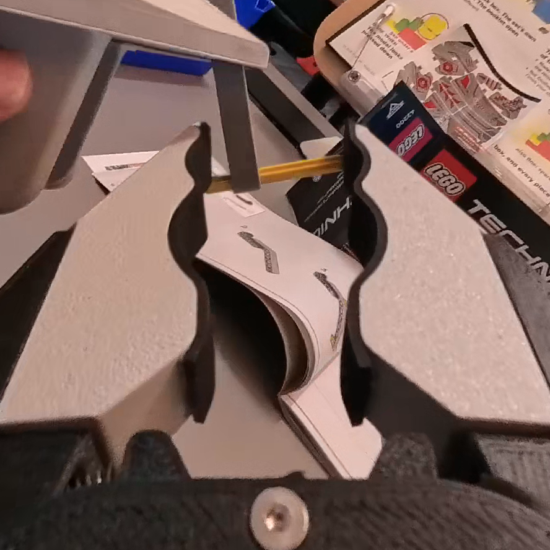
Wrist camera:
The depth of the point at 336,237 is 36.9 centimeters.
The distance from the camera to the point at 364,360 is 7.5 centimeters.
The distance between the lens and the point at 496,265 is 8.6 centimeters.
In this photo, of the point at 484,246 and the point at 456,524, the one closer to the camera is the point at 456,524.
The point at 391,107 appears at a camera distance of 36.7 centimeters.
